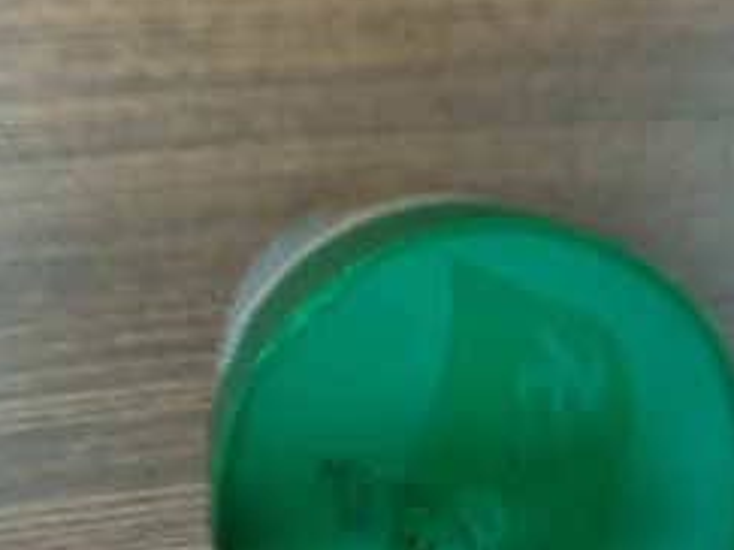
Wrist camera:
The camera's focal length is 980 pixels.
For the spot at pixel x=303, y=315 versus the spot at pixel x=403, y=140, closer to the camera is the spot at pixel x=303, y=315.
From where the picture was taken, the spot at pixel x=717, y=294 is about 20.4 centimetres away.
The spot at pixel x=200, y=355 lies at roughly 19.4 centimetres from the camera.
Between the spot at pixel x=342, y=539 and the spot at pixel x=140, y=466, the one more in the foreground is the spot at pixel x=342, y=539.
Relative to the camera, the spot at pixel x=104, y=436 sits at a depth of 19.4 centimetres.
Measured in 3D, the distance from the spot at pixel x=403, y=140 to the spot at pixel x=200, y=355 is 5.8 centimetres.
